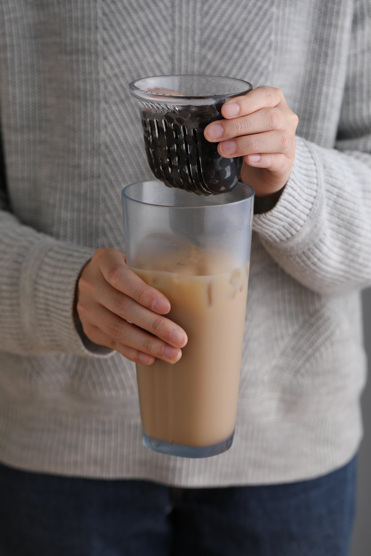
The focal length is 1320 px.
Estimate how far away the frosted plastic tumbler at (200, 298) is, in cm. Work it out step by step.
Opposite edges: (188, 191), (178, 455)
Actual span ≈ 17.7 cm
Span in pixels = sqrt((188 - 178)^2 + (455 - 191)^2) = 264 px
Distance = focal length * actual span / span in pixels = 1320 * 17.7 / 264 = 88.5 cm
